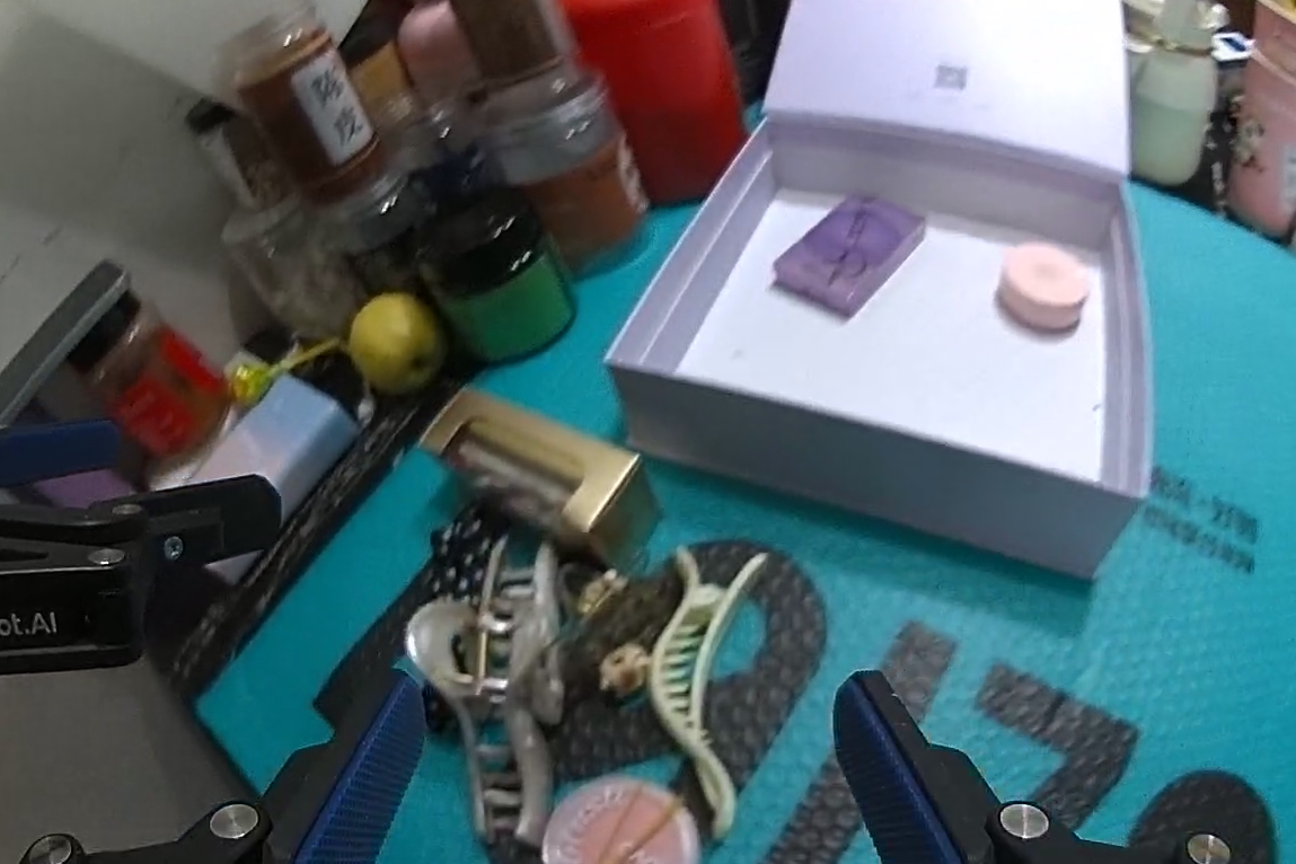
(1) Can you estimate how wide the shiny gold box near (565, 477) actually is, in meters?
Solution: ~0.044 m
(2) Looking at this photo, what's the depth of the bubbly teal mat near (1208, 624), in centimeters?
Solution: ~21.3 cm
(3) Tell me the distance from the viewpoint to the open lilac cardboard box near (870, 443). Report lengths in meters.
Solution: ~0.248 m
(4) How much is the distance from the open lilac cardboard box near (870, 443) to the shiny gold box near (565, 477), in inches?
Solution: ~4.7 in
